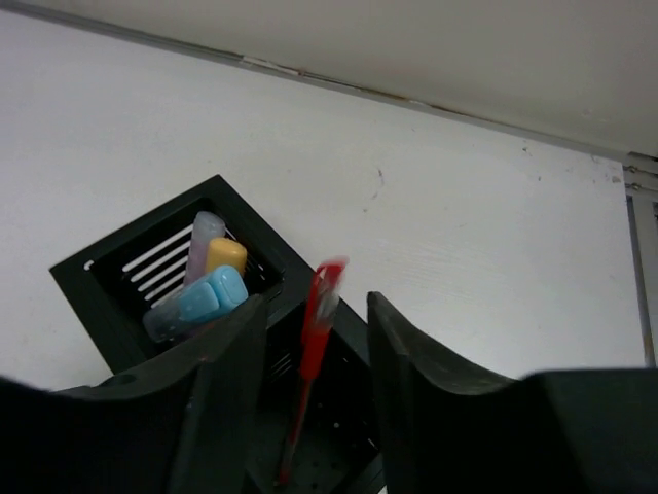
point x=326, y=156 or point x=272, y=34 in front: point x=326, y=156
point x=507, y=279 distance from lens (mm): 372
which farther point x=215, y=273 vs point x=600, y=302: point x=600, y=302
